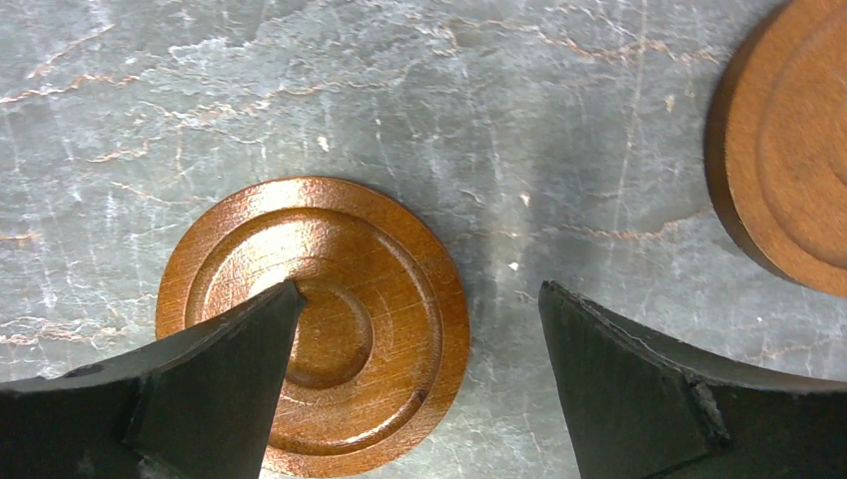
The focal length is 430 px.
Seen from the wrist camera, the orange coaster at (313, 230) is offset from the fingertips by 36 millimeters left.
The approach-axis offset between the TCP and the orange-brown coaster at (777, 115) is 35 millimeters.
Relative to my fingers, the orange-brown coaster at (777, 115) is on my right.
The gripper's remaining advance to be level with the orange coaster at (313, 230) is 16 millimeters.
